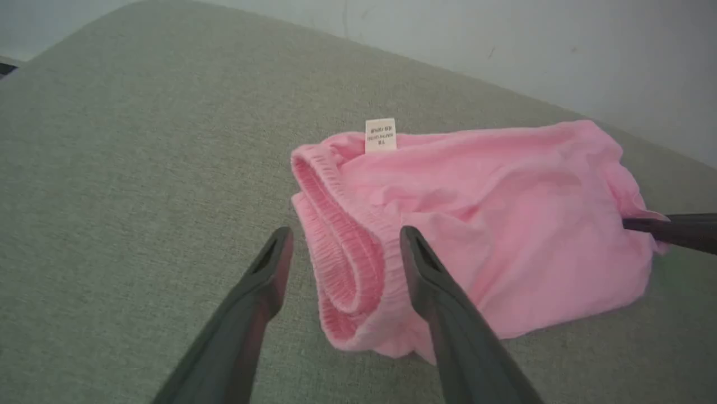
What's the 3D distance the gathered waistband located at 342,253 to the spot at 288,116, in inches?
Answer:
around 5.9 inches
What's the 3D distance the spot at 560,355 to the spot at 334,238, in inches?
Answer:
around 6.5 inches
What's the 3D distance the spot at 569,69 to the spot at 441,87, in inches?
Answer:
around 12.8 inches
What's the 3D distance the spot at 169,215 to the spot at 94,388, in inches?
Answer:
around 3.8 inches
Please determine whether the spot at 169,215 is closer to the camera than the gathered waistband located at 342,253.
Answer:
no
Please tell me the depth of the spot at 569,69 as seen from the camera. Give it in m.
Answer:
around 0.478 meters
